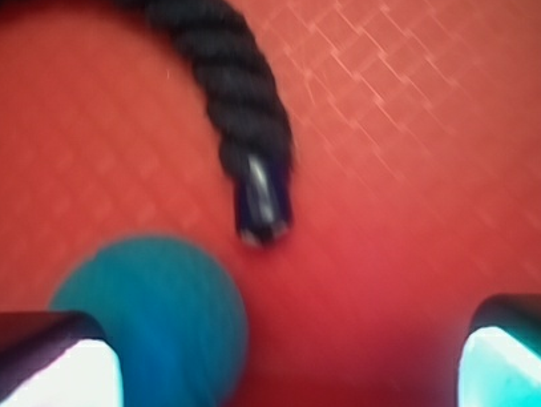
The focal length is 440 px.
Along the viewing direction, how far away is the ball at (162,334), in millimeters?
roughly 78 millimeters

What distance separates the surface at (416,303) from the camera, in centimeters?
roughly 10.6 centimeters

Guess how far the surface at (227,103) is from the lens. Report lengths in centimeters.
roughly 9.7 centimeters

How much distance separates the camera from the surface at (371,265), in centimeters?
roughly 10.7 centimeters

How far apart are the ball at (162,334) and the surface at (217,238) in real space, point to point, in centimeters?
roughly 3.6 centimeters

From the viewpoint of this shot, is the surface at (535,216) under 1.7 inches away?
nope

